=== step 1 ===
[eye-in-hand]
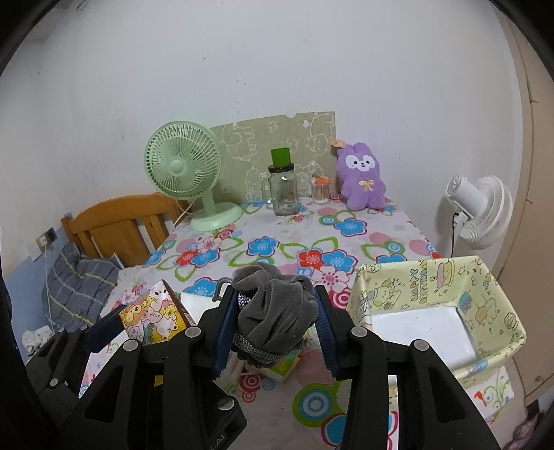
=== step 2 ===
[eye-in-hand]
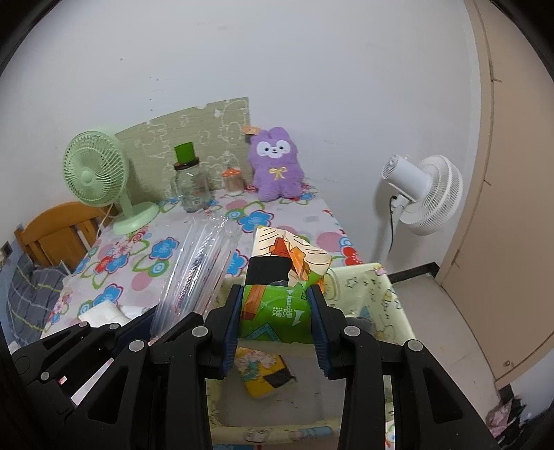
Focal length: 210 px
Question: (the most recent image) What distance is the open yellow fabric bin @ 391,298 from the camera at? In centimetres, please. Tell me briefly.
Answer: Roughly 17.4 cm.

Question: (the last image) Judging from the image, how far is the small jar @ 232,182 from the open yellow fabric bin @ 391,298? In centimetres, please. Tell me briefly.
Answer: They're about 52.1 cm apart.

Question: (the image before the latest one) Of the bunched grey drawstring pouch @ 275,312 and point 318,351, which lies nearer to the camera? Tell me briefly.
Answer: The bunched grey drawstring pouch @ 275,312, it seems.

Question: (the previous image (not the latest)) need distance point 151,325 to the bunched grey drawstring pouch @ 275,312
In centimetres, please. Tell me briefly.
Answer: About 9.2 cm, straight-line.

